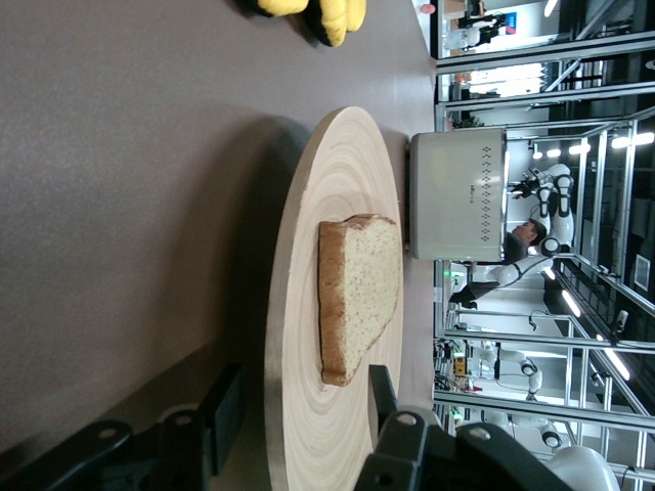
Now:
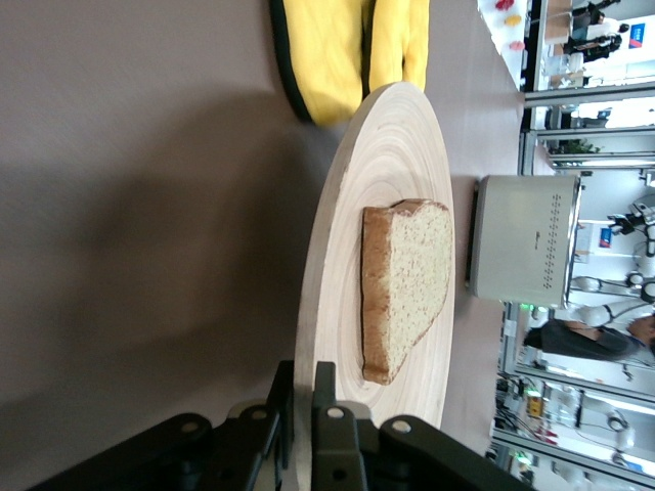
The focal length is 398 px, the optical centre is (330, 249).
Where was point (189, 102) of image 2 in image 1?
out of view
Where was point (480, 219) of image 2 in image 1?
[414, 178]
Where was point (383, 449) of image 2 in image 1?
on the gripper
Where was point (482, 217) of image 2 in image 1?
[416, 176]
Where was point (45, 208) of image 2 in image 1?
out of view
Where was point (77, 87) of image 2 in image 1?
out of view
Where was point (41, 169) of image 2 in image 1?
out of view
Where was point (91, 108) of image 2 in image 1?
out of view
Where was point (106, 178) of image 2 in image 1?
out of view
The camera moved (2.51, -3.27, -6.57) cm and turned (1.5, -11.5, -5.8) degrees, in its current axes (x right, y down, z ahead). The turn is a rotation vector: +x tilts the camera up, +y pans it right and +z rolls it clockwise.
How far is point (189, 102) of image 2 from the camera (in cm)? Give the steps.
Same point in image 1: out of view, so can't triangulate
Depth by eye: about 19.4 cm
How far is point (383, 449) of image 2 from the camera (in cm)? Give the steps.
Same point in image 1: it moves with the camera, so can't triangulate
Depth by eye: about 10.9 cm
